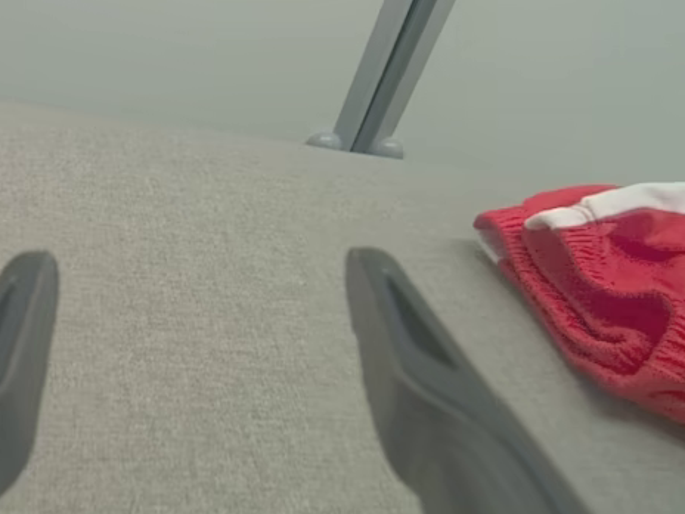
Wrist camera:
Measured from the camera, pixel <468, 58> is 740mm away.
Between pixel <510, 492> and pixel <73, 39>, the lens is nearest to pixel <510, 492>.
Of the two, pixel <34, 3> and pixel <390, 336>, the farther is pixel <34, 3>.
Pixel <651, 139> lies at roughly 861mm from the camera.
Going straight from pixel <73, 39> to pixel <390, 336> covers 573mm.
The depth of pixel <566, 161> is 853mm.
